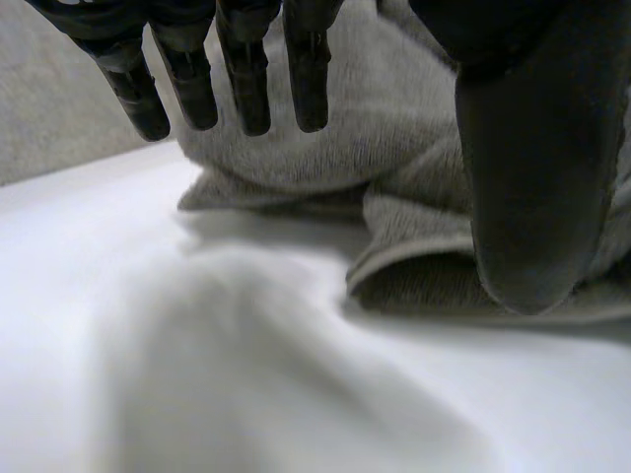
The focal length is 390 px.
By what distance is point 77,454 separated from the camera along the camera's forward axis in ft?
0.49

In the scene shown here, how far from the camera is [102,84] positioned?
570mm

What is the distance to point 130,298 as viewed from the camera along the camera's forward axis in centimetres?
23.7

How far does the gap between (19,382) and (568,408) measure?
0.809 feet

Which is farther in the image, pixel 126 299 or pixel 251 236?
pixel 251 236

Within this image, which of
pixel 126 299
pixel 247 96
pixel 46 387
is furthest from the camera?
pixel 126 299

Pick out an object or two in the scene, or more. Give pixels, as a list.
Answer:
- towel (394,227)

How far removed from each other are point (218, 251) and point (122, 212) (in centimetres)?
15.6

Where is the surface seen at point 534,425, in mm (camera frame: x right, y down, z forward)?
(82, 70, 144)

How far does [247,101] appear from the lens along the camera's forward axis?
14.2cm

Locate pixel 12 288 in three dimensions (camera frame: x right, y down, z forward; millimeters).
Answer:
(-214, 34, 269)

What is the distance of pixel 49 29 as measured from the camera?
51.6 cm

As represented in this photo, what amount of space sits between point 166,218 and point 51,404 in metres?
0.19

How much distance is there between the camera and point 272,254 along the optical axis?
0.26m

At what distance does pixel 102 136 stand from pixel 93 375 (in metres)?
0.52

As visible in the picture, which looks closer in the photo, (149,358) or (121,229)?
(149,358)

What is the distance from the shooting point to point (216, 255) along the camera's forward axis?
267 mm

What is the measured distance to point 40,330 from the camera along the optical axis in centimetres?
22.2
